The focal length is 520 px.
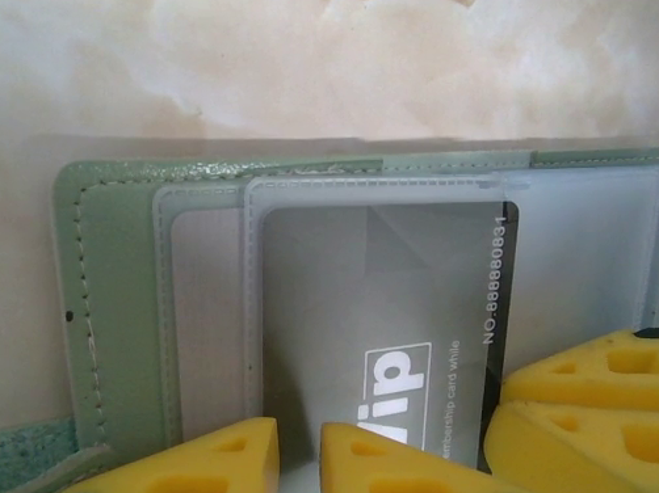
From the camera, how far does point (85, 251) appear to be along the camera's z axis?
75 mm

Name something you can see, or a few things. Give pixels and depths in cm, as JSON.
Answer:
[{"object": "opened card holder", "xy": [108, 279], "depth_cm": 7.6}, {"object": "grey card", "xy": [408, 294], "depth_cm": 10.1}]

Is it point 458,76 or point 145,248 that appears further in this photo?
point 458,76

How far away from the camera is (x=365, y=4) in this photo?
99 millimetres

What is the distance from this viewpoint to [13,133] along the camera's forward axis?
0.072 meters

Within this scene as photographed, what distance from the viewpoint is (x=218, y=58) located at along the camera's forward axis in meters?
0.086

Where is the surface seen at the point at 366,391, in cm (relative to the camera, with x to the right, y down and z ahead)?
(0.7, 2.8, 10.0)

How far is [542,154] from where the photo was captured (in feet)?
0.401

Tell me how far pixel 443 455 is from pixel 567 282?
51 millimetres

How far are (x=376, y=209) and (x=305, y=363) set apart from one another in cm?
3.1

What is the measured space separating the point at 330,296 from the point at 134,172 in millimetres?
40

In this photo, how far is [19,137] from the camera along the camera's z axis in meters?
0.072

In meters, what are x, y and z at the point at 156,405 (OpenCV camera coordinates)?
(-0.028, 0.026, 0.082)

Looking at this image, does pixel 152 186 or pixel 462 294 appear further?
pixel 462 294

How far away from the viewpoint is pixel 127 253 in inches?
3.05

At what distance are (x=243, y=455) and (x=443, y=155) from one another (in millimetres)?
71

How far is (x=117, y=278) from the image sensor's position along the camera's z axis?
77mm

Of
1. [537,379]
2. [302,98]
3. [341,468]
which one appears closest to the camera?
[341,468]
